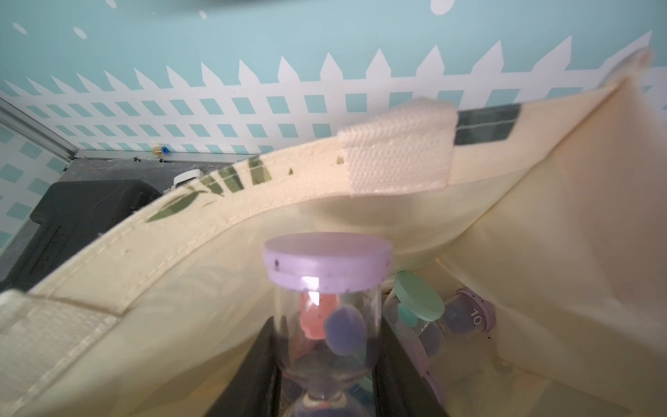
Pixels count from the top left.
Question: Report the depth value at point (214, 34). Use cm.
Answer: 28.8

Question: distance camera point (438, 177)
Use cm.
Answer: 9.2

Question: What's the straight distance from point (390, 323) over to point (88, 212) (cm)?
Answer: 46.0

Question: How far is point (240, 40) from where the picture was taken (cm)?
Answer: 28.8

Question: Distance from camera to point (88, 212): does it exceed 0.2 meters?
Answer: Yes.

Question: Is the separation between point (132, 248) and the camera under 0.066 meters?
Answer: No.

